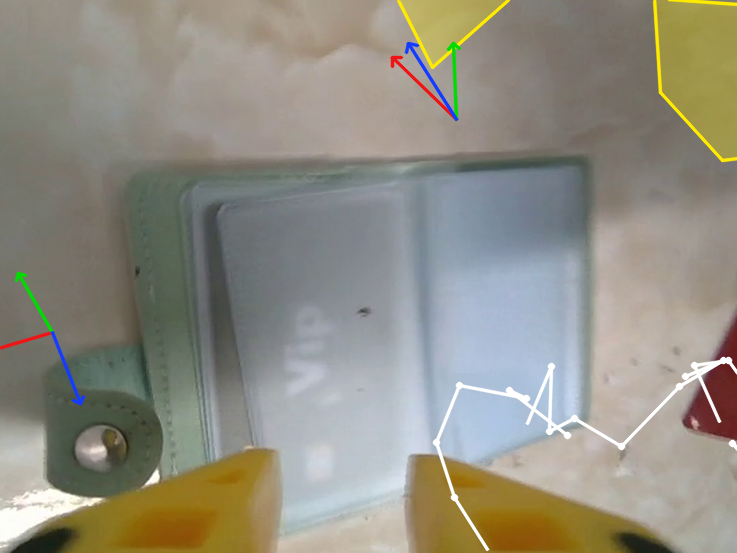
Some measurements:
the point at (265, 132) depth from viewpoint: 14.2 cm
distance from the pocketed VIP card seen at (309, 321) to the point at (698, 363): 20.3 cm
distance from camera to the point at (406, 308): 16.0 cm
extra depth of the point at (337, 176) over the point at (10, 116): 4.0 cm
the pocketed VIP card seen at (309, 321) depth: 14.5 cm
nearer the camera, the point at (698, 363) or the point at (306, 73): the point at (306, 73)
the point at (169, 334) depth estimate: 12.8 cm
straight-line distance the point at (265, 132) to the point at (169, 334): 5.9 cm
